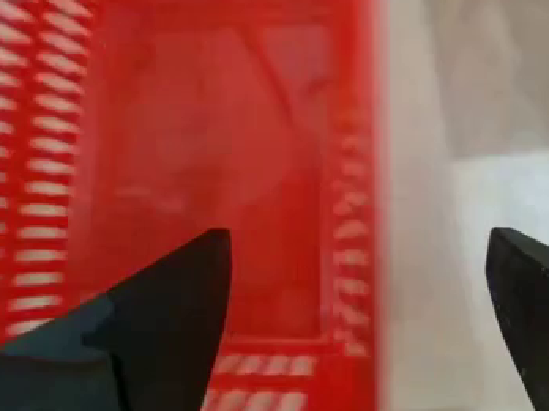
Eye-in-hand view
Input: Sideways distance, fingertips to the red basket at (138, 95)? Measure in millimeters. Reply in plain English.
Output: Should be 72 millimetres to the left.
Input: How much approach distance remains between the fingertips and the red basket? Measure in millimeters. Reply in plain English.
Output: The red basket is 83 millimetres ahead.
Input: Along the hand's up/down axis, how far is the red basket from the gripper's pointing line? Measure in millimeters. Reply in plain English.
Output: A correction of 15 millimetres up.
